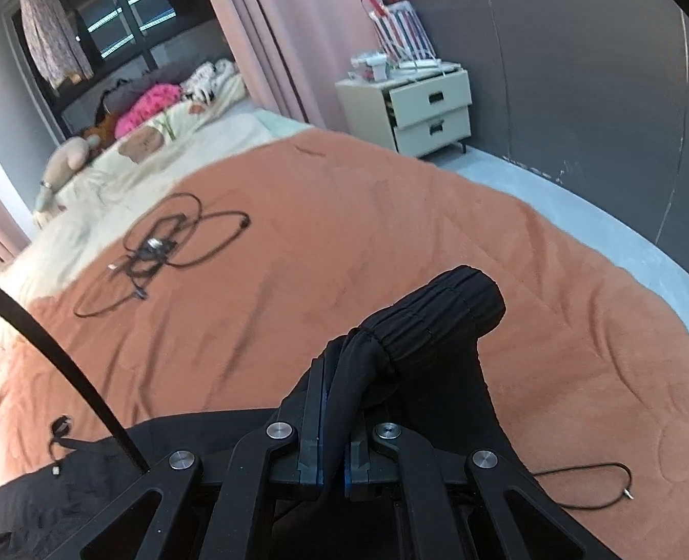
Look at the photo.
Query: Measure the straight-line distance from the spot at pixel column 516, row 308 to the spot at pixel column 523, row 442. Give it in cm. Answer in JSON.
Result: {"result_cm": 10.3}
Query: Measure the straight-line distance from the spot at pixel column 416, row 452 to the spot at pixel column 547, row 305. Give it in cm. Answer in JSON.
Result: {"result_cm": 19.7}
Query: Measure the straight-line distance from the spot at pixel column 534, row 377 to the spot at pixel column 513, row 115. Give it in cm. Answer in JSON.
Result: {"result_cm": 126.9}
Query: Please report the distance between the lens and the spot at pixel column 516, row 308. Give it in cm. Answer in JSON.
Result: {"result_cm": 21.9}
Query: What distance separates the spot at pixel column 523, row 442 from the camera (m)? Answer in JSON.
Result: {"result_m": 0.151}
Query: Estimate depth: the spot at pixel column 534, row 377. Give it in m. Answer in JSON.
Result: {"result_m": 0.177}
